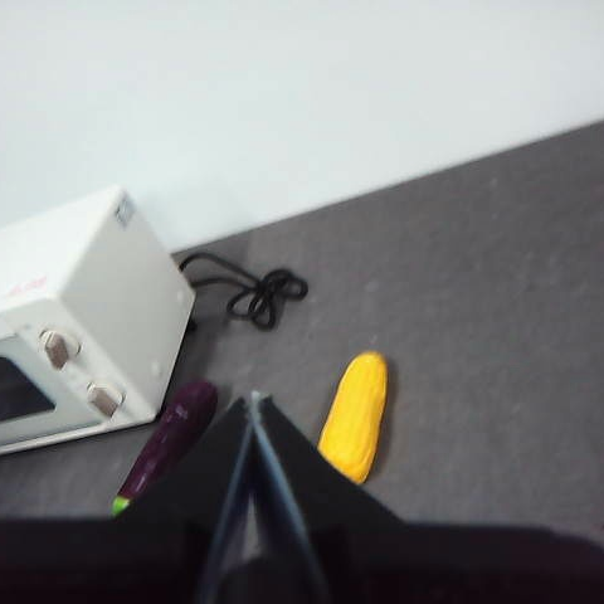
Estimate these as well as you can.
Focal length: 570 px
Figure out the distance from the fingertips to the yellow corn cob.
I'd put it at 33.5 cm.
